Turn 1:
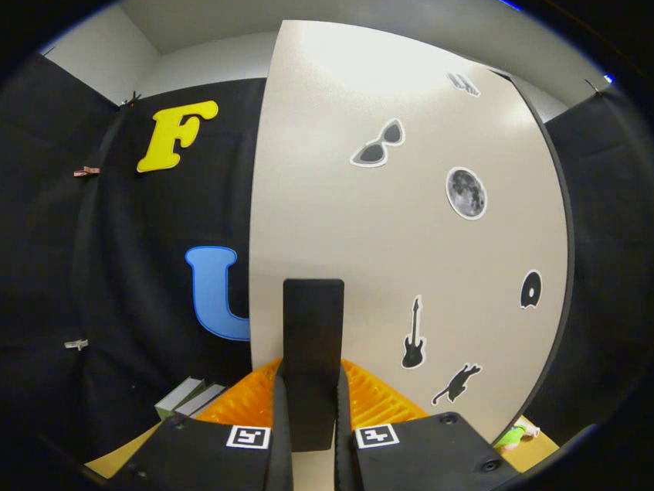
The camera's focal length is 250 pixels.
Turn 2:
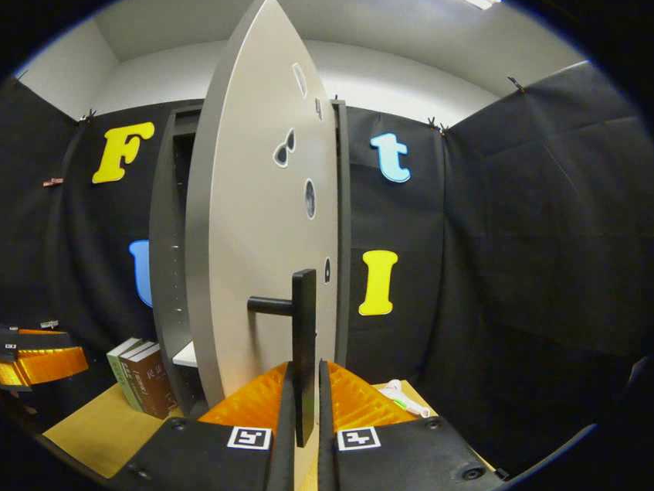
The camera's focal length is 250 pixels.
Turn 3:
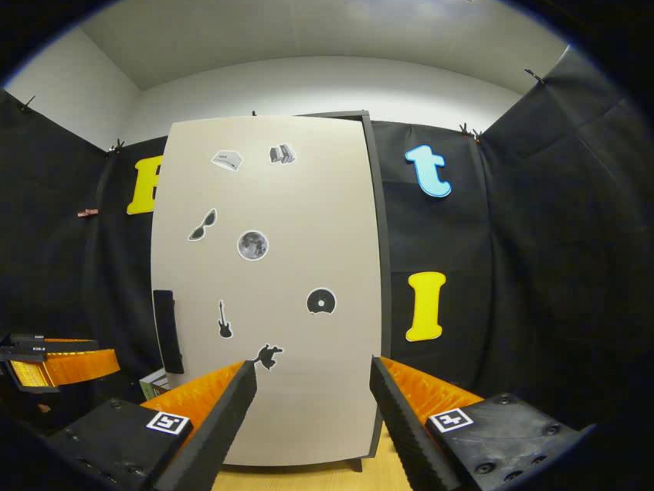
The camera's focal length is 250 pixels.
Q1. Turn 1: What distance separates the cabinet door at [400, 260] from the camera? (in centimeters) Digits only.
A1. 15.9

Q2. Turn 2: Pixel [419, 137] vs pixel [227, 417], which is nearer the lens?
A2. pixel [227, 417]

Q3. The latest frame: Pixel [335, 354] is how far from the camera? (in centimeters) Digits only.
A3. 32.9

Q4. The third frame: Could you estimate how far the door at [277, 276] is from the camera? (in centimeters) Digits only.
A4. 33.8

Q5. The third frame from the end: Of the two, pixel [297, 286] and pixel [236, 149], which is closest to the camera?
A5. pixel [297, 286]

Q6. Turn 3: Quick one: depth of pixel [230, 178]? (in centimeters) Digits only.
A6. 35.5

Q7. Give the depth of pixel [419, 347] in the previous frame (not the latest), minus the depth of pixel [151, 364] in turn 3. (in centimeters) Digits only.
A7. 34.2

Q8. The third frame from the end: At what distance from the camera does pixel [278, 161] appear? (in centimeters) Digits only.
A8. 15.6

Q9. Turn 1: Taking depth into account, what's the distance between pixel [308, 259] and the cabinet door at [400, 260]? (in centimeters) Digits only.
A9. 6.1

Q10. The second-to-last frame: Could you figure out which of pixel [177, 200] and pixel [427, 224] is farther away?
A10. pixel [427, 224]

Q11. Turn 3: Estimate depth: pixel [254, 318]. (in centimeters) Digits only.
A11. 32.3

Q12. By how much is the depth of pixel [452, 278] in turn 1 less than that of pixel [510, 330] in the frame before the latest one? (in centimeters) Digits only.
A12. 50.5

